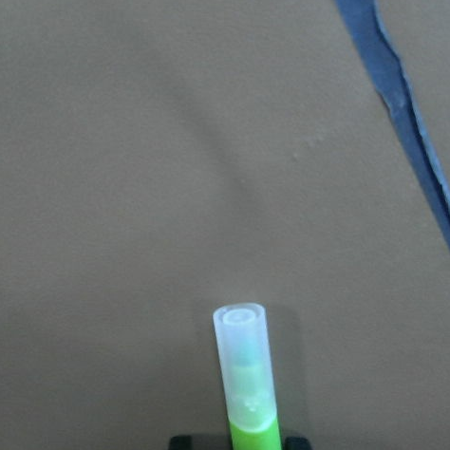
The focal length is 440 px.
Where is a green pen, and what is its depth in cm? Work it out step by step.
Pixel: (241, 330)
Edge pixels: (223, 381), (271, 376)
Apparent span = sqrt((271 - 223)^2 + (381 - 376)^2) = 48 px
Physical span: about 1.5 cm
Depth = focal length * physical span / apparent span = 440 * 1.5 / 48 = 13.8 cm
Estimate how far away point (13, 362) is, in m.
0.143
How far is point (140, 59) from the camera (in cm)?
12.2
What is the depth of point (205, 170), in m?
0.129
